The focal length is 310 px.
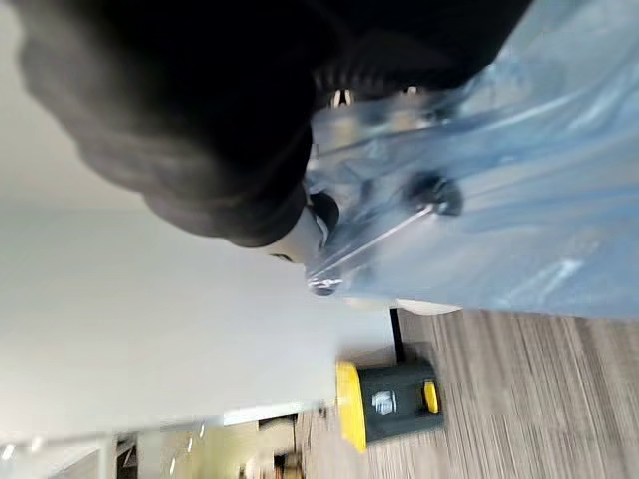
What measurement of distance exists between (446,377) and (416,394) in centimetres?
15.8

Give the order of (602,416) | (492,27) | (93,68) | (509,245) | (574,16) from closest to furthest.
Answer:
1. (93,68)
2. (492,27)
3. (574,16)
4. (509,245)
5. (602,416)

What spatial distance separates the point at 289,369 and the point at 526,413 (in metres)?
0.719

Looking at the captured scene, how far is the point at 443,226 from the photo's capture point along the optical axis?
0.169 m

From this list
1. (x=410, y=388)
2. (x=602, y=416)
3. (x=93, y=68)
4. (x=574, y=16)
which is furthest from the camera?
(x=410, y=388)

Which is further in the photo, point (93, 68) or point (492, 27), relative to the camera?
point (492, 27)

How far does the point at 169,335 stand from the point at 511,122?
112.1cm

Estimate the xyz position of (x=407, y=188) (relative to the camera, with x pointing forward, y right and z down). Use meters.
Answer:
(0.172, 0.057, -0.036)

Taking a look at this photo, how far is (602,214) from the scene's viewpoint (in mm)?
158

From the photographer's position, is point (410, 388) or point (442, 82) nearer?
point (442, 82)

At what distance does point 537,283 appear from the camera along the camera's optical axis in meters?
0.148

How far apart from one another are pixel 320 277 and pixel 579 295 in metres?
0.130

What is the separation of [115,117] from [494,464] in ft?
4.152

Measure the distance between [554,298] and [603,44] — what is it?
0.112m

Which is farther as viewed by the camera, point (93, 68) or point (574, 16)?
point (574, 16)

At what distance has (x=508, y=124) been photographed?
0.149m

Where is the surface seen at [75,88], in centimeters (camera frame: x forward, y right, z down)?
(4.2, -3.1, -2.2)

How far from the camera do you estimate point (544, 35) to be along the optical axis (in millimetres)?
132

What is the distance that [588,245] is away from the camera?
0.157 metres

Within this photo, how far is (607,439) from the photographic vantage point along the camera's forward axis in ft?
2.150

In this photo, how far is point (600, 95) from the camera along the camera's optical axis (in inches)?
4.90

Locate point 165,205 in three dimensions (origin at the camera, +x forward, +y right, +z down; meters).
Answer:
(0.062, -0.027, -0.010)

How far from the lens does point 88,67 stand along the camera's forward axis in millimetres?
40
